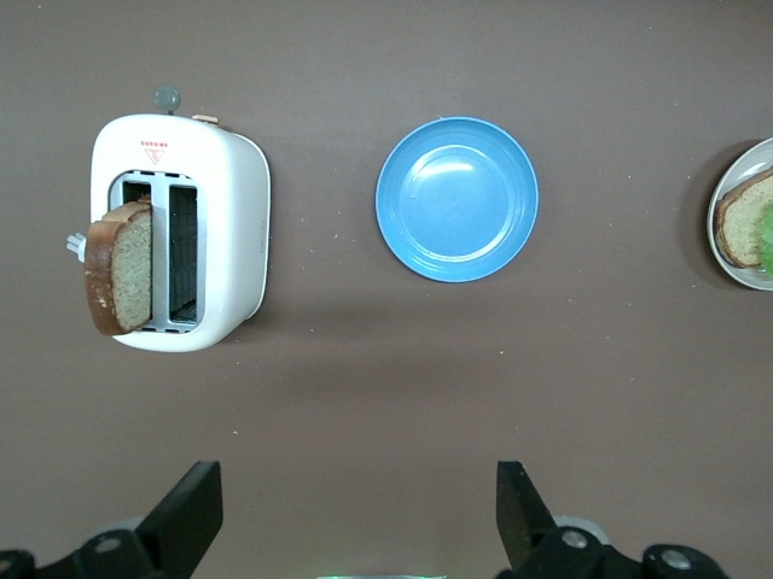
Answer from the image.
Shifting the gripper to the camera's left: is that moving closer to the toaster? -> yes
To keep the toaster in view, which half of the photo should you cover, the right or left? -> right
